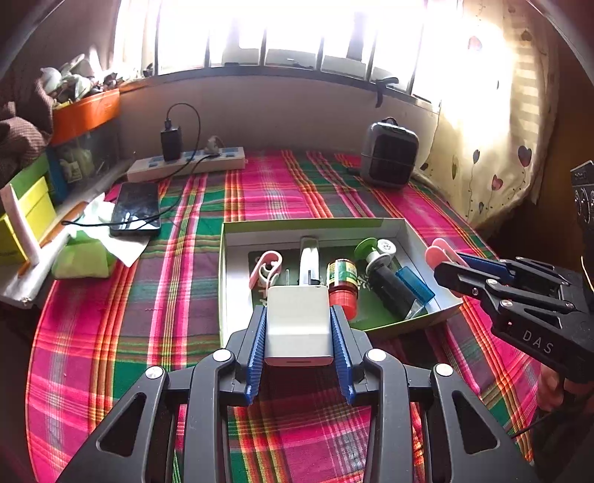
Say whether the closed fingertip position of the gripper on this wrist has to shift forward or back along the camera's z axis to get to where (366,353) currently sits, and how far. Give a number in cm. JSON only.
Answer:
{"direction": "back", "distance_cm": 5.3}

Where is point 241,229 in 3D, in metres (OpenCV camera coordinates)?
(-0.062, -0.026, 0.254)

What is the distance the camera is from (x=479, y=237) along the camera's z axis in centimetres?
37.1

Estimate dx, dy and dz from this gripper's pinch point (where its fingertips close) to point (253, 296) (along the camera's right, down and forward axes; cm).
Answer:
(-4.2, 0.8, 8.9)

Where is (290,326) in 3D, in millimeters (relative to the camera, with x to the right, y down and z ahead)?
(-3, 35, 106)

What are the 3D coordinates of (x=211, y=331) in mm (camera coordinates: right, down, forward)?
(-77, 70, 187)

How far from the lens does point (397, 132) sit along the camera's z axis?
14.72 inches

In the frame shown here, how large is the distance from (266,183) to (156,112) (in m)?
0.39

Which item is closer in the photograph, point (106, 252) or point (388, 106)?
point (106, 252)

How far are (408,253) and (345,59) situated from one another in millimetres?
525

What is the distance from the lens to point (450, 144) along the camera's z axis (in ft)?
1.71

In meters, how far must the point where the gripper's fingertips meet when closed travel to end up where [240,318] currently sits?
0.09

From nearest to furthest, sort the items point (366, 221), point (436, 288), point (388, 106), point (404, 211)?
1. point (436, 288)
2. point (366, 221)
3. point (404, 211)
4. point (388, 106)

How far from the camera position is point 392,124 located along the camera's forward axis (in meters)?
0.41

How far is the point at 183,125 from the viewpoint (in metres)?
0.46

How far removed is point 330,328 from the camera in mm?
106

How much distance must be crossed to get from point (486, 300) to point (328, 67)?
60.9cm

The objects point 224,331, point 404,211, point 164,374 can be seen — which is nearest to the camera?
point 164,374

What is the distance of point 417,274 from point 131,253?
1.169 feet

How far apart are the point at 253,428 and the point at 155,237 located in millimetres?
254

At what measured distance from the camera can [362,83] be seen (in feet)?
1.52

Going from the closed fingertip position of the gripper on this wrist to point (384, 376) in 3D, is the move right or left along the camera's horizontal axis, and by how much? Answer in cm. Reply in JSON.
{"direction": "right", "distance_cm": 3.0}

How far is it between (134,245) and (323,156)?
1.564 ft

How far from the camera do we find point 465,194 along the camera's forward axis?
51.8 cm

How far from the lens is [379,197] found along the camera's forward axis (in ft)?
1.35

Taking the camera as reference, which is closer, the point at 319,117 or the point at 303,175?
the point at 303,175
